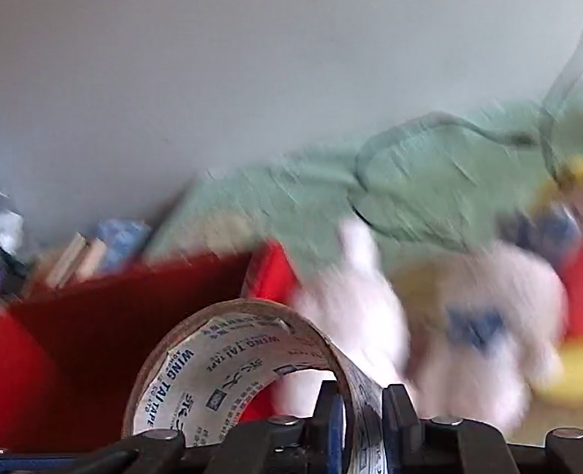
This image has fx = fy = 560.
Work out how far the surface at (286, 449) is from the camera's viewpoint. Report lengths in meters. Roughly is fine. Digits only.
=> 0.09
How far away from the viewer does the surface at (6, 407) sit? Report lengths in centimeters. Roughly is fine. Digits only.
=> 45
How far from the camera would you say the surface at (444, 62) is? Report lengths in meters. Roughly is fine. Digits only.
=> 0.68
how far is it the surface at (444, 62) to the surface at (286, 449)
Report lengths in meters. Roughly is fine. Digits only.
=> 0.67
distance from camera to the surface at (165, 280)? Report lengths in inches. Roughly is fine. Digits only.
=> 16
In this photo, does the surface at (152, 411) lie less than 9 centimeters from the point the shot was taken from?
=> no
